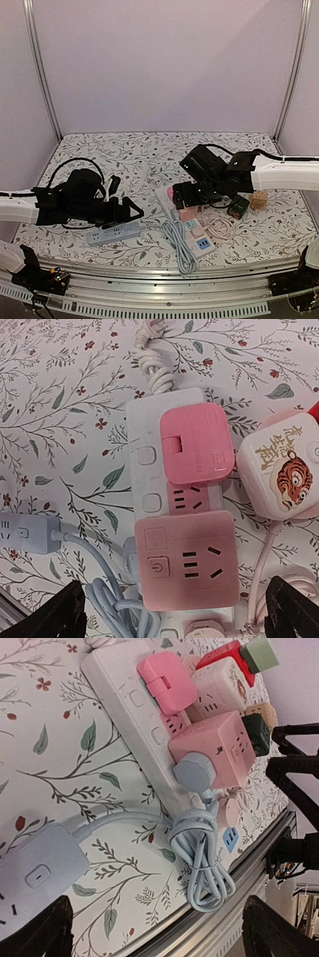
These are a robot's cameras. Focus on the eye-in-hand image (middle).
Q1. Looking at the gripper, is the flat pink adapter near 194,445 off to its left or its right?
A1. right

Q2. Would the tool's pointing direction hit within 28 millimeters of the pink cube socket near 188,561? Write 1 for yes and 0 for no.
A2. 1

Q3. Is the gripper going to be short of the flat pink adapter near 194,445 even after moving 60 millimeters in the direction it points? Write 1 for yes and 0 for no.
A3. 1

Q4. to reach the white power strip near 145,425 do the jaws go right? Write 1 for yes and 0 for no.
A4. 0

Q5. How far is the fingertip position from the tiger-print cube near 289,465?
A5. 9.5 centimeters

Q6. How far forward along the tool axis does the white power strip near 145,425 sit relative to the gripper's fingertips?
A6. 14.2 centimeters

